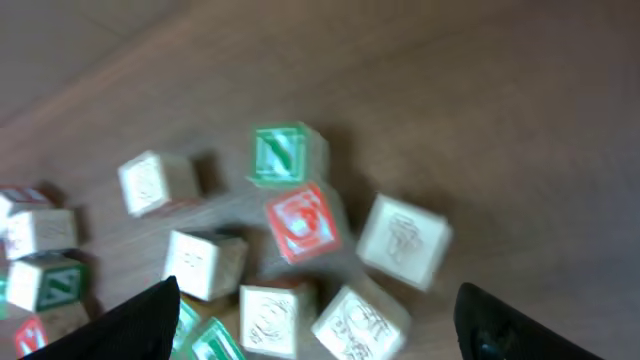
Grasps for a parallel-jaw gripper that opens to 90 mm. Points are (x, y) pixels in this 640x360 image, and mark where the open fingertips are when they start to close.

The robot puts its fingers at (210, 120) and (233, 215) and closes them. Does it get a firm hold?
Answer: No

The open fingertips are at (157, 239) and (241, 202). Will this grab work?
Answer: No

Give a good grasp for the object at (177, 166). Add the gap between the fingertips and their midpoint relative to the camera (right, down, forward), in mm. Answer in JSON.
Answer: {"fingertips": [[161, 144], [180, 234]], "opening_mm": 63, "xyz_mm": [-96, 6, 213]}

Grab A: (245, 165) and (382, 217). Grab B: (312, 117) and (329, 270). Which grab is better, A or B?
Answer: B

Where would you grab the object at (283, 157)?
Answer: [[258, 205], [353, 176]]

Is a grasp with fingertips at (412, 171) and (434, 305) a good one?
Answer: Yes

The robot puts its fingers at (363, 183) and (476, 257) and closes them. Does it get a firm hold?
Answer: Yes

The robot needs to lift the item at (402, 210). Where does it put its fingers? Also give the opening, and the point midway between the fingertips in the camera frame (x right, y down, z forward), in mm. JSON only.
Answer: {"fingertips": [[352, 168], [464, 317]], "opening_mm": 89, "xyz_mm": [44, 29, 162]}

